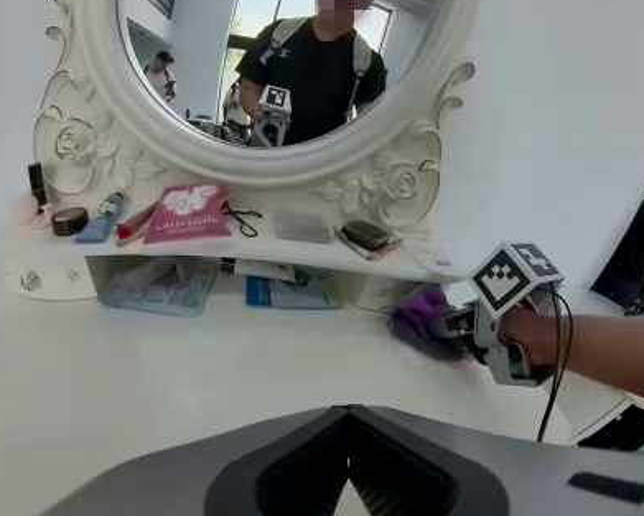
Q1. How far is point (x=289, y=286) from where the picture was taken in centimeters? Digits only.
A1. 39.0

Q2. Tell me if point (x=277, y=185) is beyond 20 cm from the camera. Return a boolean.
A2. true

Q3. Estimate how far from the lens point (x=257, y=333) is. (Unit: centimeters) Digits only.
A3. 30.2

Q4. is the camera less than 60 cm away from point (x=119, y=330)
Return a boolean.
A4. true

